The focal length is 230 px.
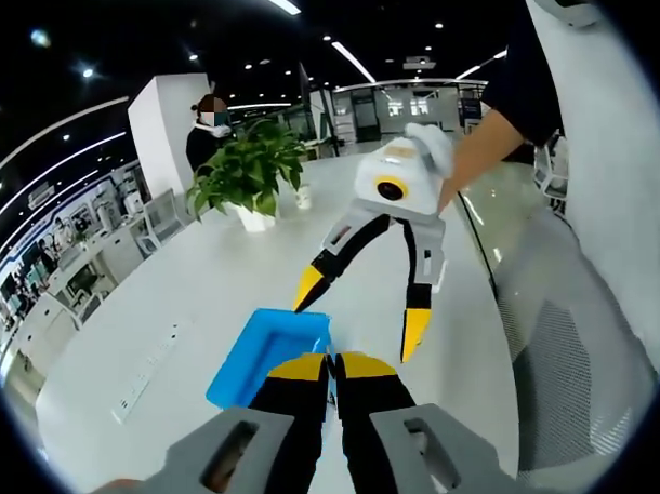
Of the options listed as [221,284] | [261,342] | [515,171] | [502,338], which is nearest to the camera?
[502,338]

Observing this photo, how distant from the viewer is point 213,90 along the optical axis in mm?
2780

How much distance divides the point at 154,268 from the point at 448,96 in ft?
21.20

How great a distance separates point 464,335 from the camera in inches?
10.53

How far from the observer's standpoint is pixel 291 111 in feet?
16.71

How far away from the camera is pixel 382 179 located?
17.1 centimetres

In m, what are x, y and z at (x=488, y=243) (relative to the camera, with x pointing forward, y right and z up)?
(1.626, 1.363, 0.034)

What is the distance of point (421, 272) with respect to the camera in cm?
18.6

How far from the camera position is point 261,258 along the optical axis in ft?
1.87

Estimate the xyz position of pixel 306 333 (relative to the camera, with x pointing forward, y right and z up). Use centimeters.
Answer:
(32.5, -3.5, -13.0)

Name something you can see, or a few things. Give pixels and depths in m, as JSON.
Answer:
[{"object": "container", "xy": [263, 356], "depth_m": 0.311}]

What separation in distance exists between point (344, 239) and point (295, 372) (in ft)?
0.50

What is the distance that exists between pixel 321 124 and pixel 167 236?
194.9 cm

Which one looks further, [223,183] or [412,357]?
[223,183]

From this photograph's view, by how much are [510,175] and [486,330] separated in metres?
4.20

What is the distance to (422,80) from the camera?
427.0cm

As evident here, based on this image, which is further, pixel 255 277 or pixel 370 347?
pixel 255 277

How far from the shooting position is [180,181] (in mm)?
2497
